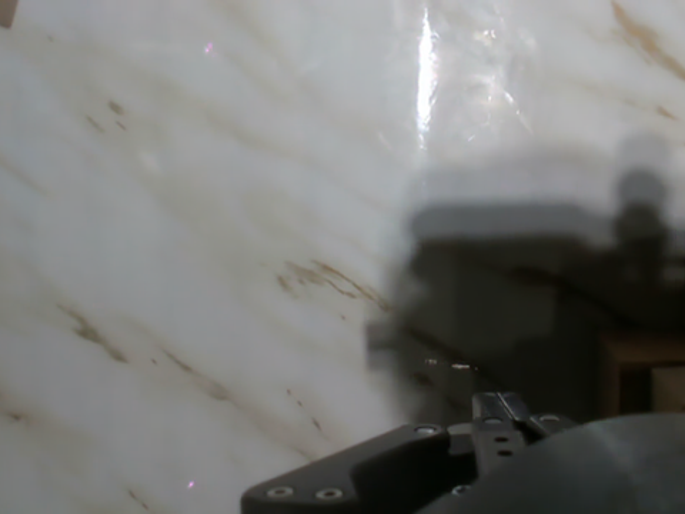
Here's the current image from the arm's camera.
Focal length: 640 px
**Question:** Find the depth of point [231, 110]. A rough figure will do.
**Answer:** I'd say 0.39 meters.

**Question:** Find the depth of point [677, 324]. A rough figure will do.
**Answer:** I'd say 0.37 meters.

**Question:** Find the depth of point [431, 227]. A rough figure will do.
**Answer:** I'd say 0.39 meters.

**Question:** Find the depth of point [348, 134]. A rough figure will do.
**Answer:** I'd say 0.38 meters.

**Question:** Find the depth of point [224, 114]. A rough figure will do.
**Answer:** I'd say 0.39 meters.

